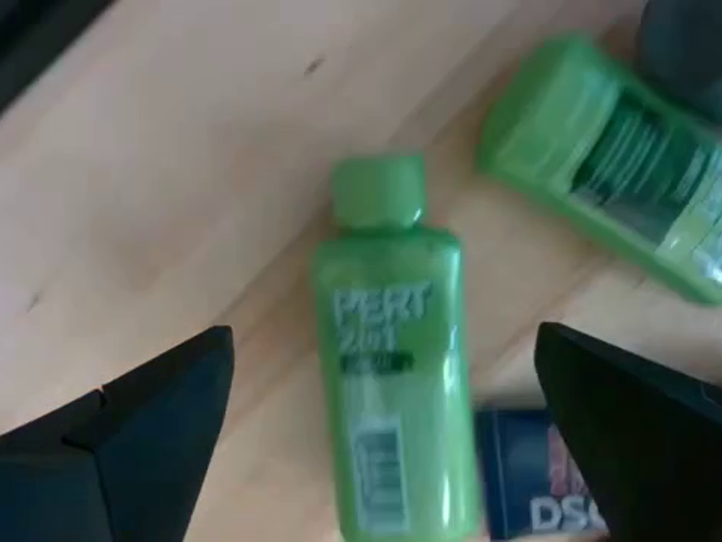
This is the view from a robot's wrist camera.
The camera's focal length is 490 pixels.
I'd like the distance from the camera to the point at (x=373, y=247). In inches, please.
4.4 in.

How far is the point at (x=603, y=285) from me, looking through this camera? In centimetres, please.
14.6 cm.

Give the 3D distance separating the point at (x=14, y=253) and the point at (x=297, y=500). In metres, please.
0.102 m.

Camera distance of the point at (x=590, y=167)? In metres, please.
0.119 m.

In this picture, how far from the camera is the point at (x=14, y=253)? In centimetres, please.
12.1 cm.

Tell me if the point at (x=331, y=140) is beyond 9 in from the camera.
No.

